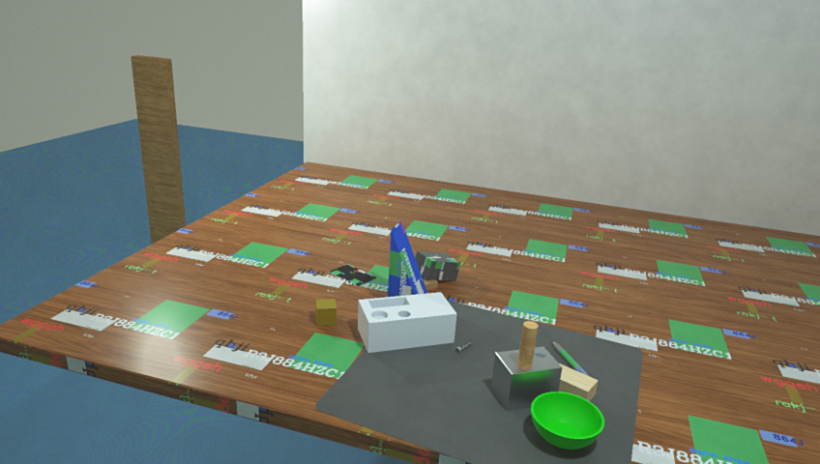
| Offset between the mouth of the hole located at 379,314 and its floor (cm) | 1 |
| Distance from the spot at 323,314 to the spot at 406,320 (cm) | 15 |
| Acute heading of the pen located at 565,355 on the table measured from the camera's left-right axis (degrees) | 73 |
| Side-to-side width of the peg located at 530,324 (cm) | 2 |
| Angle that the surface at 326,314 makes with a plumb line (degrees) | 0 |
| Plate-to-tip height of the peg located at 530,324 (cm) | 7 |
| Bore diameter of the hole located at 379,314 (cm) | 3 |
